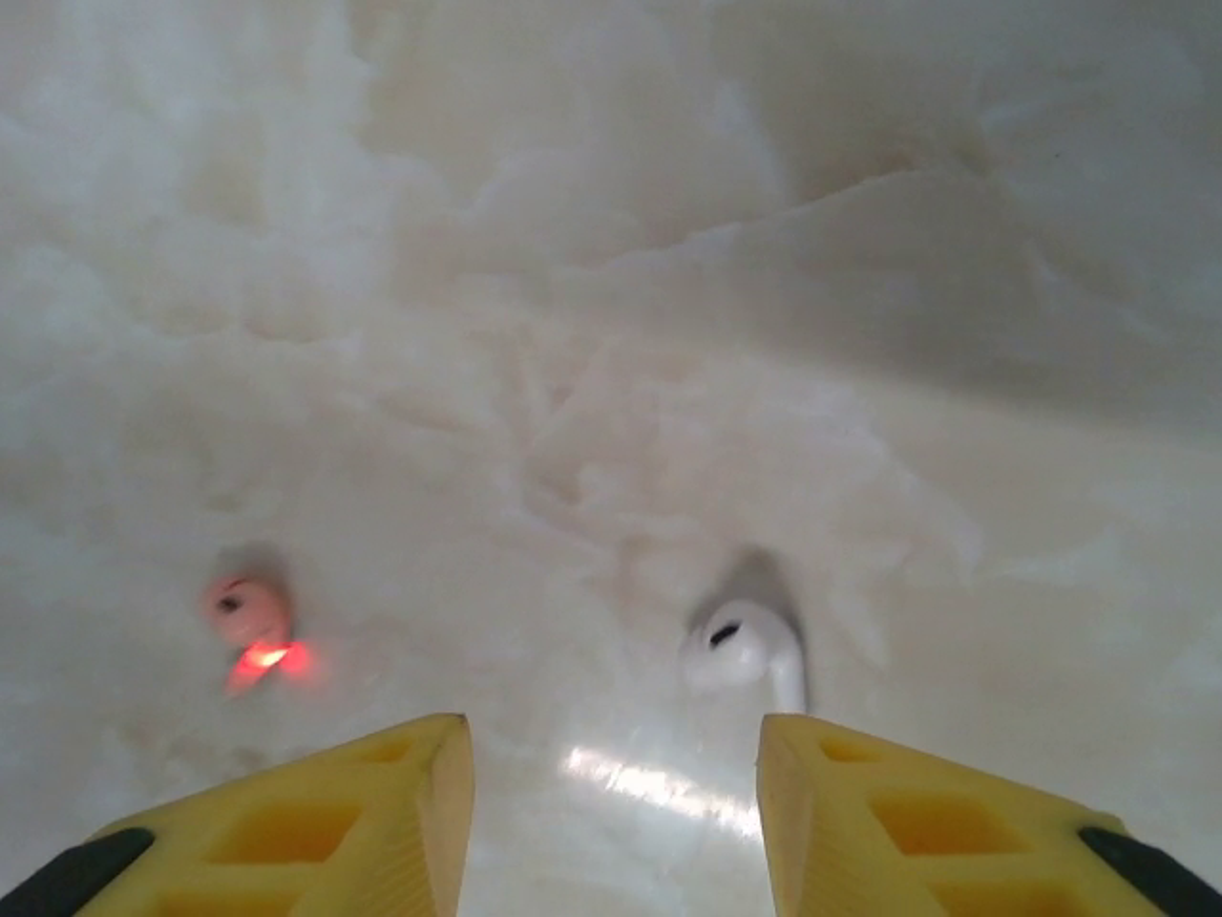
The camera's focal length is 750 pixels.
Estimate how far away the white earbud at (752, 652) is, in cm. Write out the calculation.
True size ≈ 2.5 cm
Opposite edges: (688, 638), (805, 665)
Size in the image = √((805 - 688)² + (665 - 638)²) = 120 px
Distance = focal length · true size / size in the image = 750 · 2.5 / 120 = 15.6 cm
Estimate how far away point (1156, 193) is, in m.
0.12
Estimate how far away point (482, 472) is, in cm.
16.3
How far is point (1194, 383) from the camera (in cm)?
12.8
